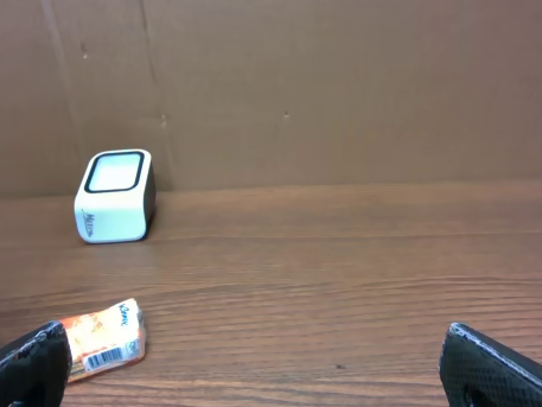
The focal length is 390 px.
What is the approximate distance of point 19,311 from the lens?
0.381m

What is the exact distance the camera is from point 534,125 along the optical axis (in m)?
0.609

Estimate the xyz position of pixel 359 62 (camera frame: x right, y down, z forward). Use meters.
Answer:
(0.129, -0.205, 0.564)

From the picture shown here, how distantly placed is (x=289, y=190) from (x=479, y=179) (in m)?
0.307

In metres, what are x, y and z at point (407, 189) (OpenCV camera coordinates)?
(0.213, -0.022, 0.613)

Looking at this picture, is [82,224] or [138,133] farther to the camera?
[138,133]

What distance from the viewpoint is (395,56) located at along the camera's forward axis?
1.843 feet

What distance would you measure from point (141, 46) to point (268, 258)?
36.1 cm

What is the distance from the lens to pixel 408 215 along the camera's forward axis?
0.535 meters

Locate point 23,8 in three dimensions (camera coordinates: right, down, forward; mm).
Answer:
(-354, -278, 526)

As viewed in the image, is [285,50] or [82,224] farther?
[285,50]

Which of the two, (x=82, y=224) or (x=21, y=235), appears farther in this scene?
(x=21, y=235)

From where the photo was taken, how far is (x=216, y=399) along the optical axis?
28.6cm

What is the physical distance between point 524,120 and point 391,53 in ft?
0.777

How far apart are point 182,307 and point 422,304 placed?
233mm

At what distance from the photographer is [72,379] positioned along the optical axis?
0.302 m

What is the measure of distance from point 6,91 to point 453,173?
0.727 meters

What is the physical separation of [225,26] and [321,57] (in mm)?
145

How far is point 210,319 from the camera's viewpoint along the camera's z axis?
14.27 inches

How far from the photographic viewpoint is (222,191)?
2.081 feet

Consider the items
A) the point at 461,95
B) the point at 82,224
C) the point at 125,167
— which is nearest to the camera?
the point at 82,224

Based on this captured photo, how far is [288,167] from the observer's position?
63.6cm

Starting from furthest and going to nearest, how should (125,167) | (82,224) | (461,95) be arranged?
(461,95) > (125,167) > (82,224)
